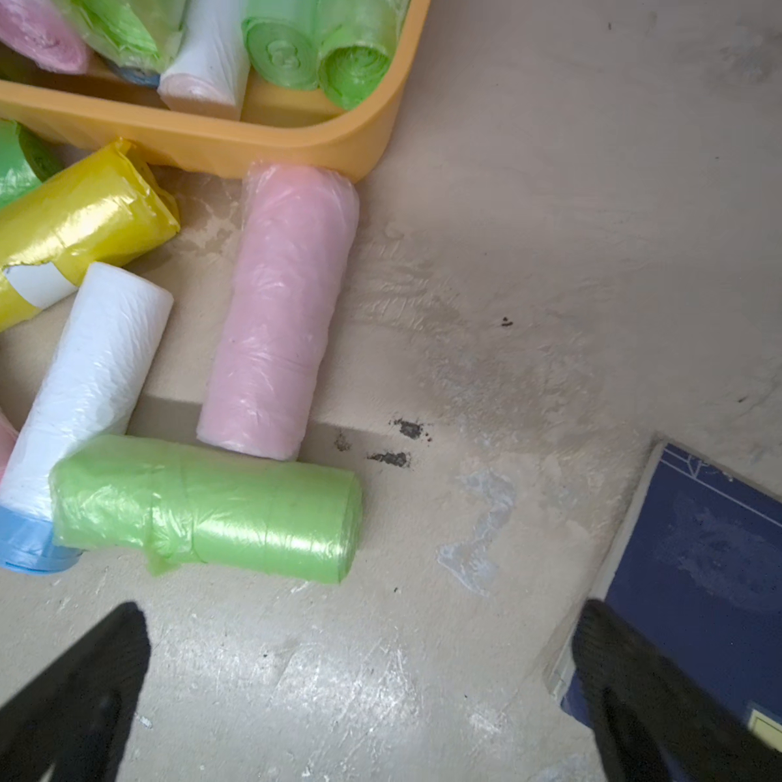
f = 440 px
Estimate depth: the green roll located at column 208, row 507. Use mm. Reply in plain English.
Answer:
Measured from the camera, the green roll located at column 208, row 507 is 200 millimeters away.
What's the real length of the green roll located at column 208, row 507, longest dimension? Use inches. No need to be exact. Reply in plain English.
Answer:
From one end to the other, the green roll located at column 208, row 507 is roughly 6 inches.
